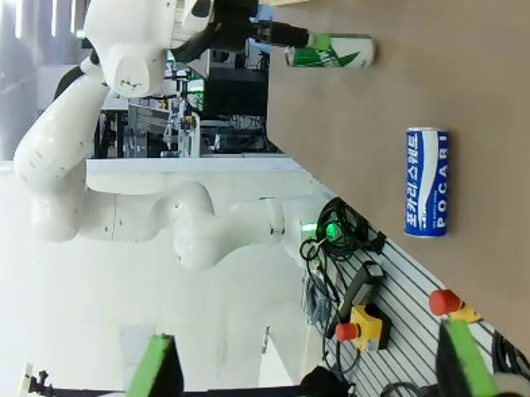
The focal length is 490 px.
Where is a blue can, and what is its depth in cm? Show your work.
Pixel: (428, 145)
Opposite edges: (426, 237), (428, 129)
Apparent span = √((428 - 426)² + (237 - 129)²) = 108 px
Real span ≈ 13.0 cm
Distance from the camera = focal length × real span / apparent span = 490 × 13.0 / 108 = 59.0 cm
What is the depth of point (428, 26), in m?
0.605
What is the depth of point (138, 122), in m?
4.039
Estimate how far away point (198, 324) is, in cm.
210.5
